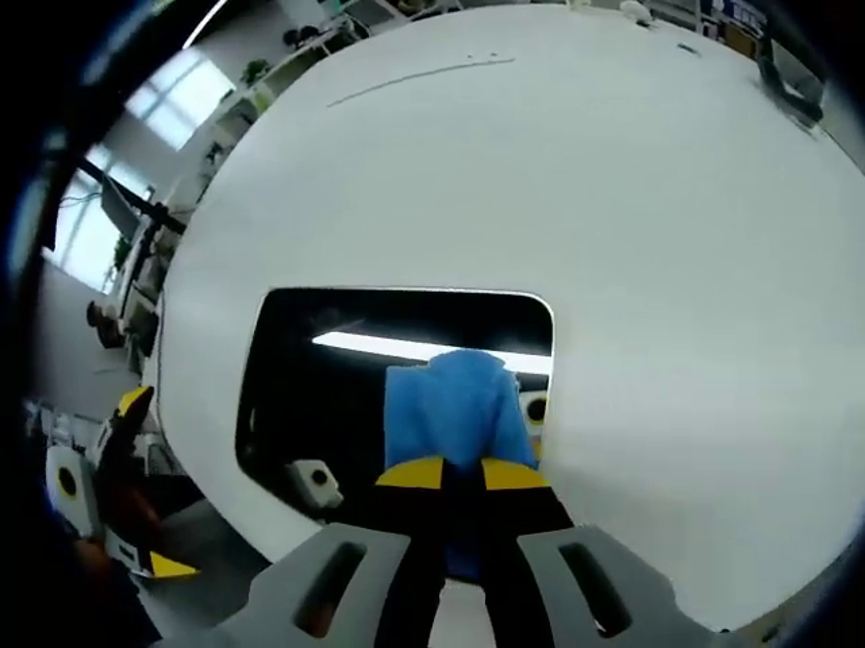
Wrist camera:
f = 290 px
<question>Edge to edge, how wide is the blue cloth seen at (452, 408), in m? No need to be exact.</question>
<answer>about 0.06 meters</answer>
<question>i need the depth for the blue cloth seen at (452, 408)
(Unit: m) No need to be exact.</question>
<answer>about 0.11 meters</answer>
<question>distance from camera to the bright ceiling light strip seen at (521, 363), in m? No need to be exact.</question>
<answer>about 0.13 meters</answer>
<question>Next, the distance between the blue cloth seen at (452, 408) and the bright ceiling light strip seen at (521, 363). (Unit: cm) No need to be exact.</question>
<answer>about 4 centimeters</answer>
